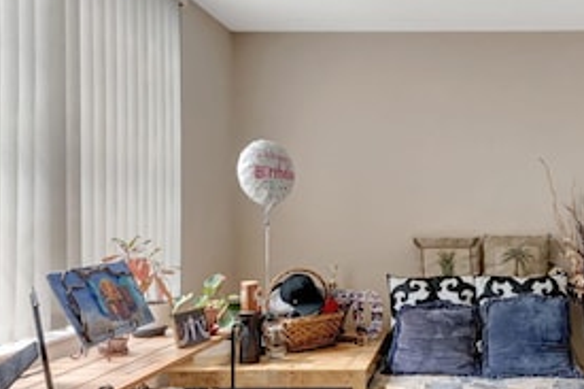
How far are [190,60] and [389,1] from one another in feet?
3.93

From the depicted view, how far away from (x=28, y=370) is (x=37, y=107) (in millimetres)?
937

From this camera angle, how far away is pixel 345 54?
12.2ft

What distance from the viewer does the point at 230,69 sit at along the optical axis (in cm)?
391

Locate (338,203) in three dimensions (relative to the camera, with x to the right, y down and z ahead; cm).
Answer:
(36, 6, 373)

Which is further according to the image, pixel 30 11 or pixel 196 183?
pixel 196 183

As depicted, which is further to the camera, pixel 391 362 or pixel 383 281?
pixel 383 281

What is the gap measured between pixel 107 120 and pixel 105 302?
96 cm

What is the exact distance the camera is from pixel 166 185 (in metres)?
3.19

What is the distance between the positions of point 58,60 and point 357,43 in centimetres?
193

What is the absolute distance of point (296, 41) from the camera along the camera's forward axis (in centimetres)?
383

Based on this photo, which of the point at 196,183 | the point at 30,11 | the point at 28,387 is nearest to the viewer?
the point at 28,387

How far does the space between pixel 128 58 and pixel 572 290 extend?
9.10 ft

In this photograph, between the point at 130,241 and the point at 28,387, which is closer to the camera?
the point at 28,387

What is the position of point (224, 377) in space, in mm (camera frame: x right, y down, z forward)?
(-291, 910, 2819)

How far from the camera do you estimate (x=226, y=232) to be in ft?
12.6

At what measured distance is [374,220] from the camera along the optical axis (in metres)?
3.66

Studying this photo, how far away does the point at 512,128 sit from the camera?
11.2 ft

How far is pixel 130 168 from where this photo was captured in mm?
2859

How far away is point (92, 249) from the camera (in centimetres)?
258

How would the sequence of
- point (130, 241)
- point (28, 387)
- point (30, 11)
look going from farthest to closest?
point (130, 241) → point (30, 11) → point (28, 387)

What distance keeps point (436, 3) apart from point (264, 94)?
137 cm

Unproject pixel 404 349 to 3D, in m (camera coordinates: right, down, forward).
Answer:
(0.65, 0.88, 2.95)
